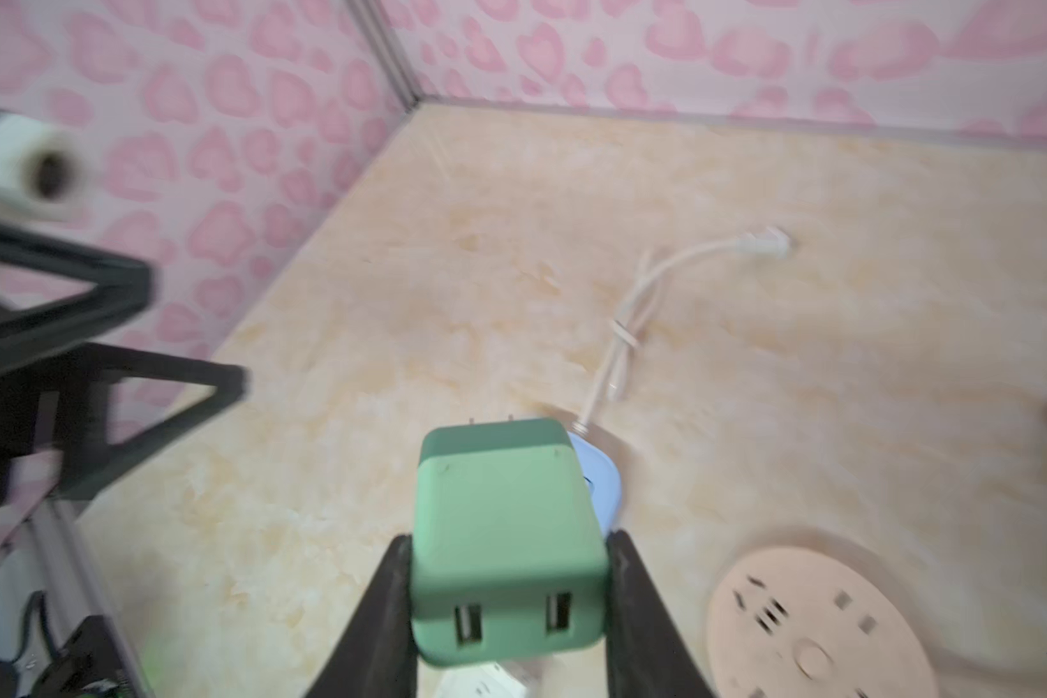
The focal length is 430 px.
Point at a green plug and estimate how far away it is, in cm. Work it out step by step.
Pixel: (508, 571)
Edge pixels: (412, 549), (601, 534)
Size in pixels = √((601 - 412)² + (549 - 534)²) = 190 px
Real size ≈ 3.7 cm
Depth = focal length · real size / size in pixels = 430 · 3.7 / 190 = 8.4 cm
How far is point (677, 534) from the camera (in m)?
0.289
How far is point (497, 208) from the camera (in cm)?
51.2
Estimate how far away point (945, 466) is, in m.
0.260
